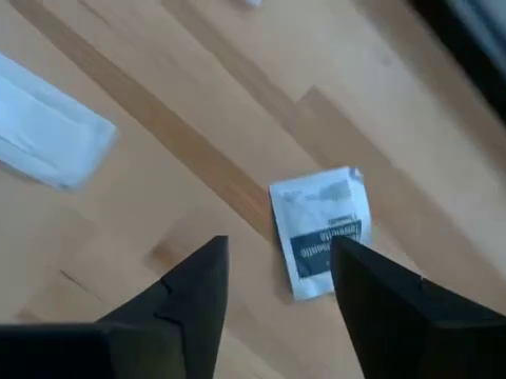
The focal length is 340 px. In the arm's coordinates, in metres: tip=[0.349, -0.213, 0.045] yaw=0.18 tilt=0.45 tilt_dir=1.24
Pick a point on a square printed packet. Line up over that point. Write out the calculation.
Square printed packet: at (322, 232)
Where the gripper would land: (249, 231)
Offset right in the image ≈ 0.037 m
Offset up in the image ≈ -0.001 m
Image right, in the arm's axes = (cos(yaw), sin(yaw)) = (cos(0.18), sin(0.18)) = (0.984, 0.179)
Image up, in the arm's axes = (-sin(yaw), cos(yaw)) = (-0.179, 0.984)
Move = offset right × image right + offset up × image up = 0.037 × (0.984, 0.179) + (-0.001) × (-0.179, 0.984) = (0.037, 0.006) m
New position = tip + move = (0.349, -0.213) + (0.037, 0.006) = (0.386, -0.207) m
Length of the move = √(0.037² + 0.006²) = 0.037 m
Lined up to begin with (within 0.02 m)? 0.037 ≥ 0.02, so no
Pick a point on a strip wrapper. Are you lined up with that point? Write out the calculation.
Strip wrapper: at (3, 95)
Where the gripper would land: (249, 231)
Offset right in the image ≈ -0.101 m
Offset up in the image ≈ 0.055 m
Image right, in the arm's axes = (cos(yaw), sin(yaw)) = (cos(0.18), sin(0.18)) = (0.984, 0.179)
Image up, in the arm's axes = (-sin(yaw), cos(yaw)) = (-0.179, 0.984)
Move = offset right × image right + offset up × image up = -0.101 × (0.984, 0.179) + 0.055 × (-0.179, 0.984) = (-0.109, 0.036) m
New position = tip + move = (0.349, -0.213) + (-0.109, 0.036) = (0.240, -0.177) m
Length of the move = √((-0.109)² + 0.036²) = 0.115 m
Lined up (within 0.02 m)? 0.115 ≥ 0.02, so no
